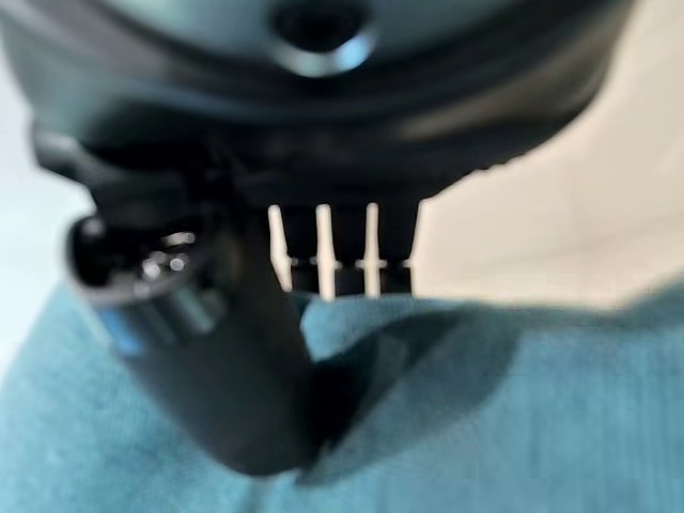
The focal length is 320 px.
(1) What's the distance to point [53, 415] from the camera position?
Solution: Around 12.8 centimeters.
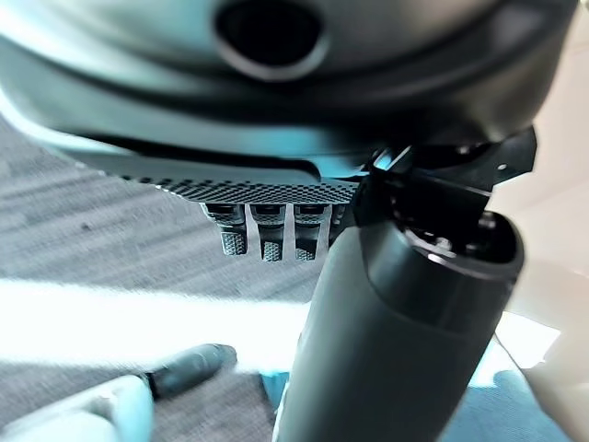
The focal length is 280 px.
(2) What's the distance to point [179, 315] from the camera position?
Solution: Around 55.6 centimeters.
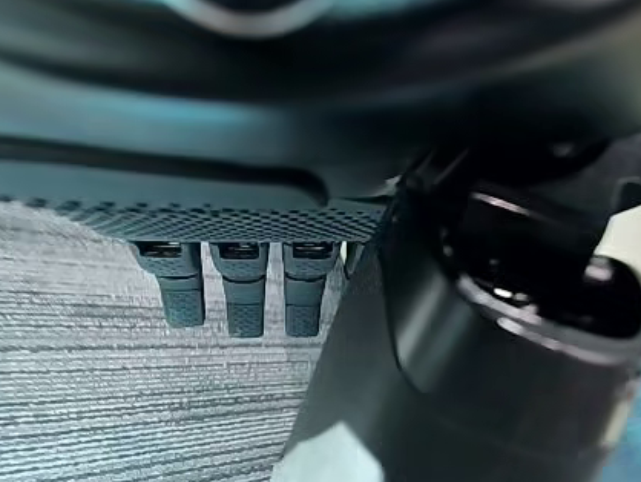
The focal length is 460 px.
(3) What's the distance to point [364, 289] from the camera position?
Solution: Around 7.0 centimeters.
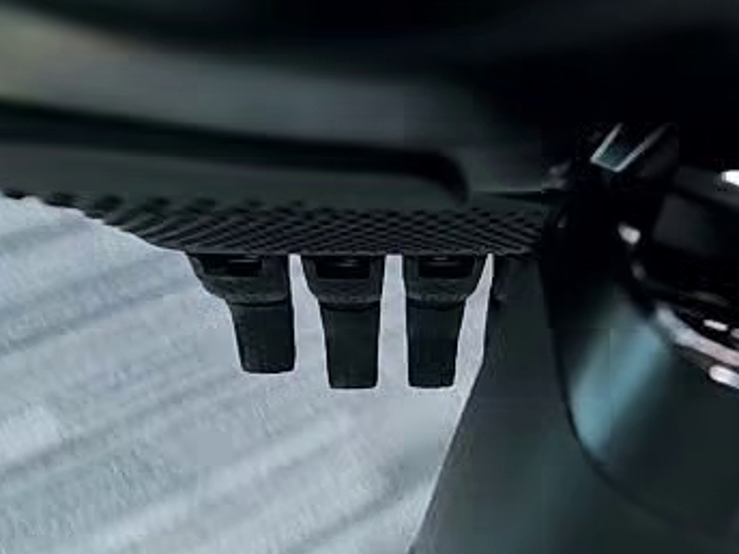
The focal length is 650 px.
(4) What's the distance to point [267, 232] from the camera position?
Solution: Around 8.9 centimeters.
